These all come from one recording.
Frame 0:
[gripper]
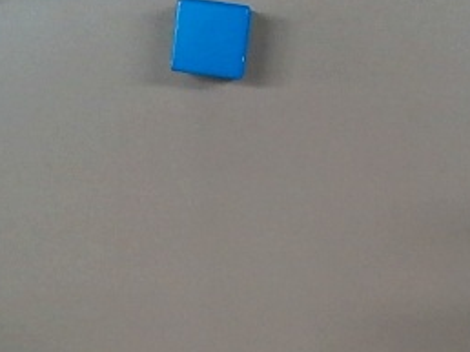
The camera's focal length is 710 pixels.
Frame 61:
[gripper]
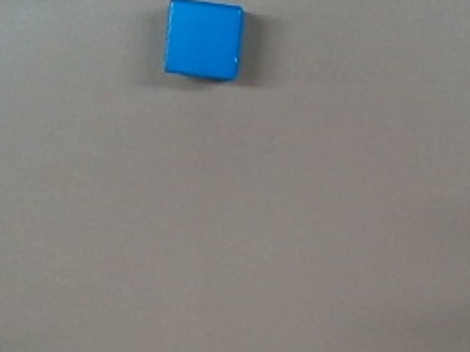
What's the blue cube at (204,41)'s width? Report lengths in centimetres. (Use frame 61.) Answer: 5.2
